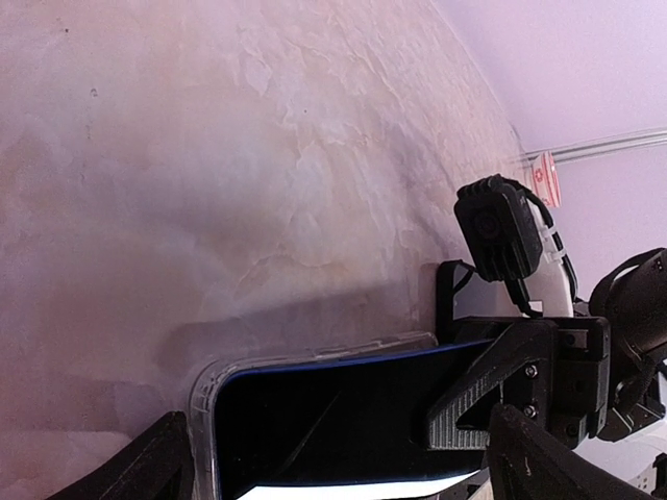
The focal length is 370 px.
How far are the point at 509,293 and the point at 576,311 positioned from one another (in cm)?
4.7

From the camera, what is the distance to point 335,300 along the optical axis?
161 millimetres

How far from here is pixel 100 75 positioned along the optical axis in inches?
3.44

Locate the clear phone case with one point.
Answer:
[314, 355]

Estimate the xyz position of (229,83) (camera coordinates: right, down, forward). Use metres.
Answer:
(-0.040, -0.064, 0.127)

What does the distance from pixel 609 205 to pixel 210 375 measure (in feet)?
2.972

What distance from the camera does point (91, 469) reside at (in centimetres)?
7.2

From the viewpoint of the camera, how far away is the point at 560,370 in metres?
0.156

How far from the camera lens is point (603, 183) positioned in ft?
2.312

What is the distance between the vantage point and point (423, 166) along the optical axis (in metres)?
0.253

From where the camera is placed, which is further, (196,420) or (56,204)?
(196,420)

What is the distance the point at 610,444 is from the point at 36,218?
973mm

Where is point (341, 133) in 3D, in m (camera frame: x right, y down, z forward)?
(0.003, -0.059, 0.180)

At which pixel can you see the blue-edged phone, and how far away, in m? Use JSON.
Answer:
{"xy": [334, 417], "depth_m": 0.116}

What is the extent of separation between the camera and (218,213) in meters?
0.119

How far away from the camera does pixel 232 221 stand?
0.123 metres

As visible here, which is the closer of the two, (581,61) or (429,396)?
(429,396)

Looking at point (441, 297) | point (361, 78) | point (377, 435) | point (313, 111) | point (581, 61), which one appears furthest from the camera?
point (581, 61)

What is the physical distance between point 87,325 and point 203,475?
58 mm
